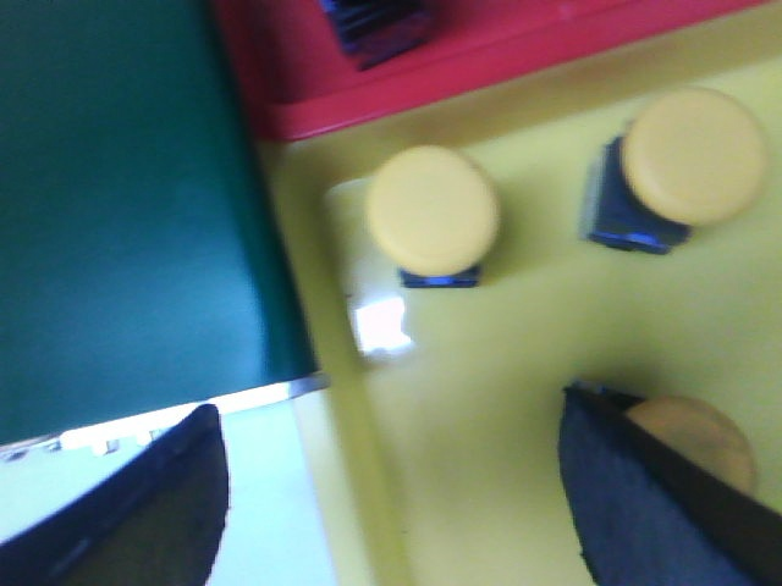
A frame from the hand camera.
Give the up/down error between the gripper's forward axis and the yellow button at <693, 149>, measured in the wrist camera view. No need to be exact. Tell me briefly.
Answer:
Target offset 5 cm up.
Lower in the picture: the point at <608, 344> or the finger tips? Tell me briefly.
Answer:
In the picture, the finger tips appear lower than the point at <608, 344>.
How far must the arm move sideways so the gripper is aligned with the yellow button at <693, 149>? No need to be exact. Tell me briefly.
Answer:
Roughly 8 cm right for the yellow button at <693, 149>.
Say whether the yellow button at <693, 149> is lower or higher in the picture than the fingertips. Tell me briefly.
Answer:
In the picture, the yellow button at <693, 149> appears higher than the fingertips.
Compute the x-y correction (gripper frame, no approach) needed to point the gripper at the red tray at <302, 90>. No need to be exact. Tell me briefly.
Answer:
You'd move 4 cm left and 6 cm up.
